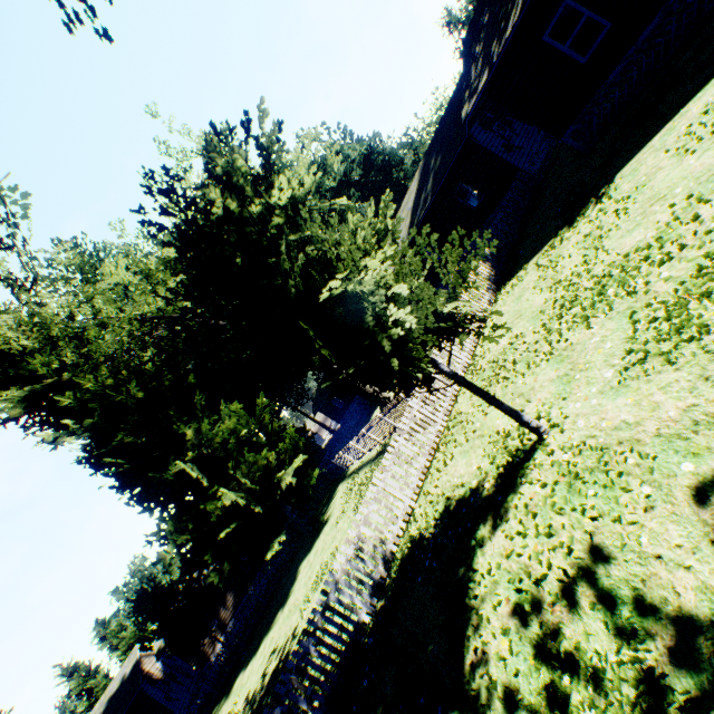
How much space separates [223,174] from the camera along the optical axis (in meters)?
4.83

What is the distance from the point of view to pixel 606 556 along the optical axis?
154 inches

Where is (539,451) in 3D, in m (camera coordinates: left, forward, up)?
(-2.92, 5.72, -1.51)

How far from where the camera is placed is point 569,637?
12.6ft

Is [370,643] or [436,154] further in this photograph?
[436,154]

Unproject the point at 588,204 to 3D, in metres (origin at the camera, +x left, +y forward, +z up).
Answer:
(-6.47, 9.98, 4.26)

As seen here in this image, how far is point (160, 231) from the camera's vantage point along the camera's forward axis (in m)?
5.32

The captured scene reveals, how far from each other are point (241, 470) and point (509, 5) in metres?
21.9

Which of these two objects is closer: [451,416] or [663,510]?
[663,510]

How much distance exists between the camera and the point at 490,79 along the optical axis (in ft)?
42.3

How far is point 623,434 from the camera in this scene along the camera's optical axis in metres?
4.36

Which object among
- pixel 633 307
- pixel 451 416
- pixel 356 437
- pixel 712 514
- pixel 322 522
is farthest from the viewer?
pixel 322 522

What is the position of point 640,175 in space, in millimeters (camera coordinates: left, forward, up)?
(-6310, 7934, 4029)

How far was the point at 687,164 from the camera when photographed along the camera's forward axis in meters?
6.41

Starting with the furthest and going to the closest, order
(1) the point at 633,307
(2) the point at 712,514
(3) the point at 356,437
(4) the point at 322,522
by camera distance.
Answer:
(4) the point at 322,522, (3) the point at 356,437, (1) the point at 633,307, (2) the point at 712,514

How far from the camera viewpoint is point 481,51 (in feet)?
42.9

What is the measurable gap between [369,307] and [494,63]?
12.2 m

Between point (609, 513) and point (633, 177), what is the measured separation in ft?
26.3

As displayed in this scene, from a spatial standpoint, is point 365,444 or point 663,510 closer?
point 663,510

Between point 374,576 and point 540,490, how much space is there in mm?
4940

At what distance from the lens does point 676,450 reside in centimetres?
379

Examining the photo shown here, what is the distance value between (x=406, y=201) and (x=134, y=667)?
40442mm

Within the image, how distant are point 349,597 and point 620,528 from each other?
241 inches
